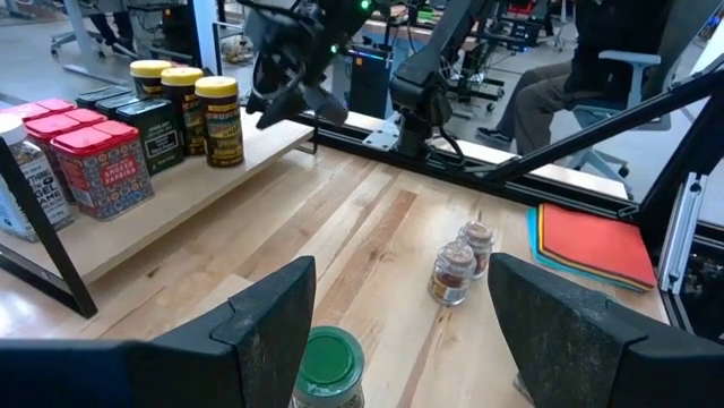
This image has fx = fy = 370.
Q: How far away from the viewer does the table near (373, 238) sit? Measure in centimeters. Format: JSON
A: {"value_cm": 46.8}
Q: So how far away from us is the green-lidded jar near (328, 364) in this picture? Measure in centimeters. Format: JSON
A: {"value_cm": 20.5}
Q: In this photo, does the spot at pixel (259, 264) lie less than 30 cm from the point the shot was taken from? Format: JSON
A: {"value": false}
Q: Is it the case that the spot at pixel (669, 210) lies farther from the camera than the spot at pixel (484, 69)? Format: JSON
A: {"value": false}
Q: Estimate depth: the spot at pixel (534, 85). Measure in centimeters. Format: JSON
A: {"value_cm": 211.4}
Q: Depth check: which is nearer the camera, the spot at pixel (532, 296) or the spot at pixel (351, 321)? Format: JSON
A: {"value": "spot at pixel (532, 296)"}
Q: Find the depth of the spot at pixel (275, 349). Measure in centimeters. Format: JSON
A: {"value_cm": 7.4}
